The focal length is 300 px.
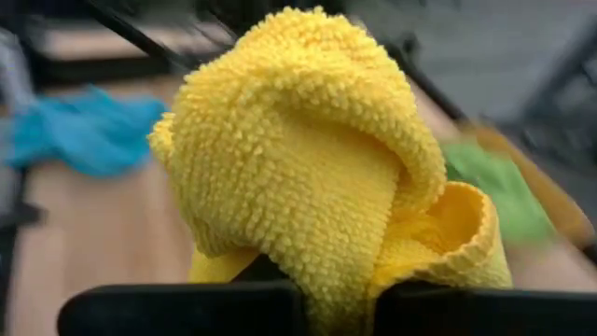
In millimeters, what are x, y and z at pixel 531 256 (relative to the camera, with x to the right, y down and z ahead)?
(332, 125, 429)

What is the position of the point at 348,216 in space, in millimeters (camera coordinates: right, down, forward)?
(11, 11, 72)

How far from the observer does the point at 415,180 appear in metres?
0.082

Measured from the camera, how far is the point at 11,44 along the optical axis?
1.418 ft

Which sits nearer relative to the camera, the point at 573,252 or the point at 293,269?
the point at 293,269

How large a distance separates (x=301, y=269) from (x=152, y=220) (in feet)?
1.252

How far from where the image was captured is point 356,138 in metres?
0.075

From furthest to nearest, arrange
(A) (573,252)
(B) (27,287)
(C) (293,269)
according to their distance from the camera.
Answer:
(A) (573,252) > (B) (27,287) > (C) (293,269)

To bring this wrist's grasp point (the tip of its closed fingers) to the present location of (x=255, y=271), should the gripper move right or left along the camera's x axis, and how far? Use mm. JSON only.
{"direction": "left", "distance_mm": 20}

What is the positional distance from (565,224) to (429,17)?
123.62 inches

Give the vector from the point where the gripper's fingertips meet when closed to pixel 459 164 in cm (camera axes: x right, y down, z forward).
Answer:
(21.0, -2.6, 31.0)

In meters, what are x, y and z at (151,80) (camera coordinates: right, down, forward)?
(-0.281, -0.166, 0.565)

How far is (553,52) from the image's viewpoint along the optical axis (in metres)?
2.791

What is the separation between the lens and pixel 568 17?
3394 mm

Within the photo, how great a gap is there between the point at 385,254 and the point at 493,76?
2.856 meters

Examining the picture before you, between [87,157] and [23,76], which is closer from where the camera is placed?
[87,157]

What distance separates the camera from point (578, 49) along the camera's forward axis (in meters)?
1.664

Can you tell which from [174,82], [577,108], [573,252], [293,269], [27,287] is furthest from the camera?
[577,108]

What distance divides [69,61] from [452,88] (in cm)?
227.0

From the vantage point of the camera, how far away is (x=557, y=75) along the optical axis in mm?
1796

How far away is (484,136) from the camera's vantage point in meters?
0.495

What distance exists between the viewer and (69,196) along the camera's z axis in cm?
39.5

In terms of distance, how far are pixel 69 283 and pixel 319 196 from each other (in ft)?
1.264

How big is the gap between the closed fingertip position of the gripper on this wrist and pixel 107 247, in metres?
0.358

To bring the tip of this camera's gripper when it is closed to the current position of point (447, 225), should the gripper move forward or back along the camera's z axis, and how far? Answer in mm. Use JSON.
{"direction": "back", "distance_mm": 24}

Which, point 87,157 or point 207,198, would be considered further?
point 87,157

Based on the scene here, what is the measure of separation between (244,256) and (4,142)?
1.775 ft
